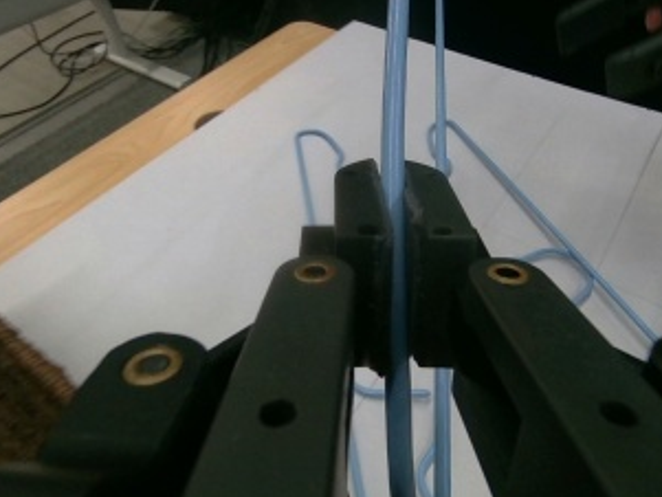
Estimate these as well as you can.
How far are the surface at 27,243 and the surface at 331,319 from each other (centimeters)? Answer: 44.6 centimeters
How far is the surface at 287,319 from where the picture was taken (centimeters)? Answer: 6.9 centimeters
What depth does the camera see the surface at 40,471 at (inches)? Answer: 1.9 inches
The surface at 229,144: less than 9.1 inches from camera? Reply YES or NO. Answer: NO
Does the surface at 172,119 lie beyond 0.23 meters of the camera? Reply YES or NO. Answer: YES
